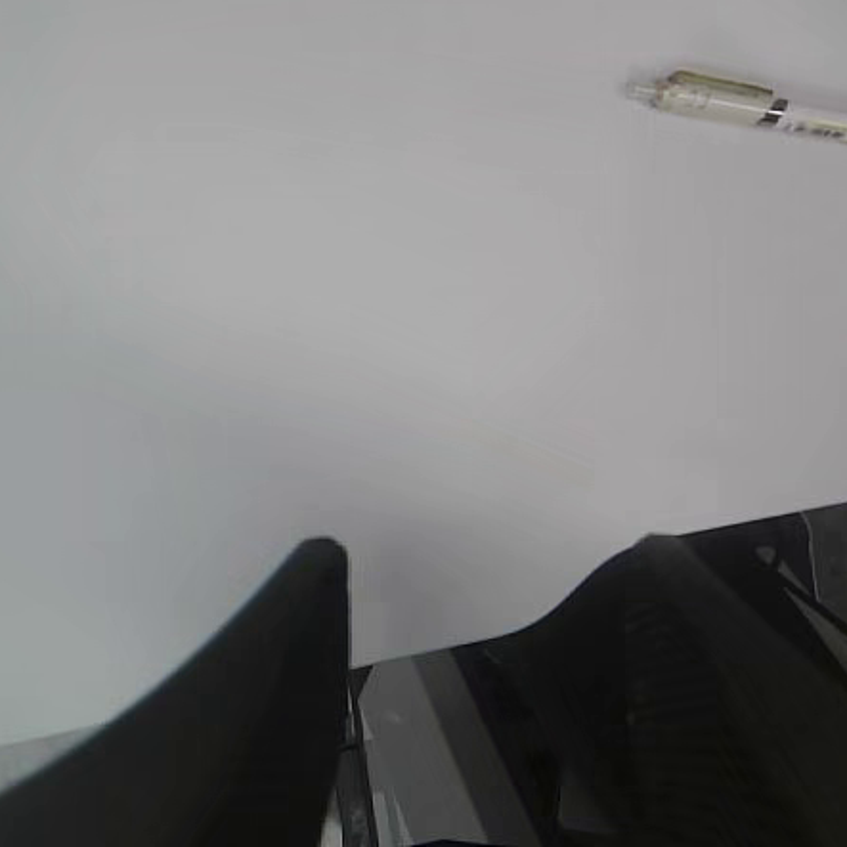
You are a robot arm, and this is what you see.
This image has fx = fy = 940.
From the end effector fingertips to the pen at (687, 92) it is 11 inches.
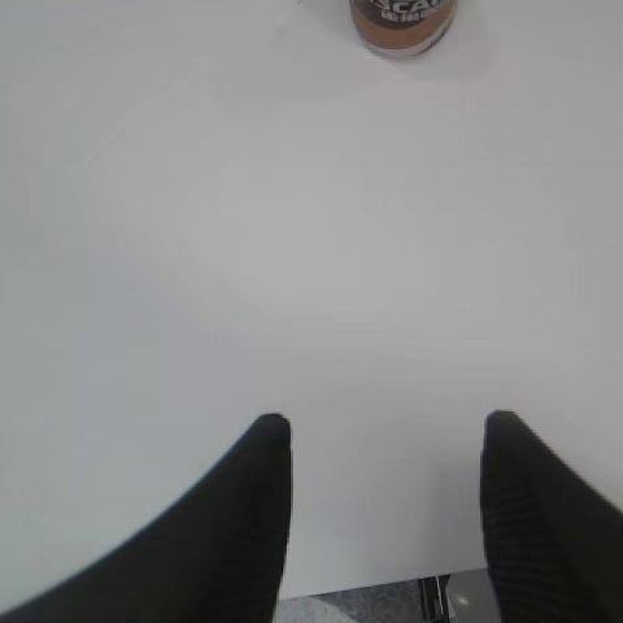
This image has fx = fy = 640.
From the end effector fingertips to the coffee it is 10 inches.
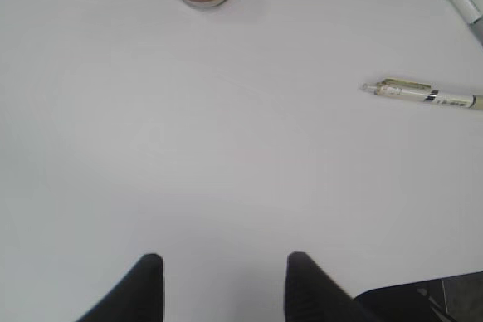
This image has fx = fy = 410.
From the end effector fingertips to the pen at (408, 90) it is 12 inches.
